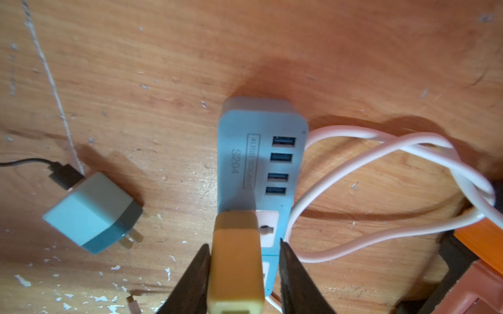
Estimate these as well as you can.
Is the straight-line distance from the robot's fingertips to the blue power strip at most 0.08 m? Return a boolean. true
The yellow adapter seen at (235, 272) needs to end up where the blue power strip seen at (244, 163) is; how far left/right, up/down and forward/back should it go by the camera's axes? right: 0.004 m, up: 0.045 m, forward: 0.017 m
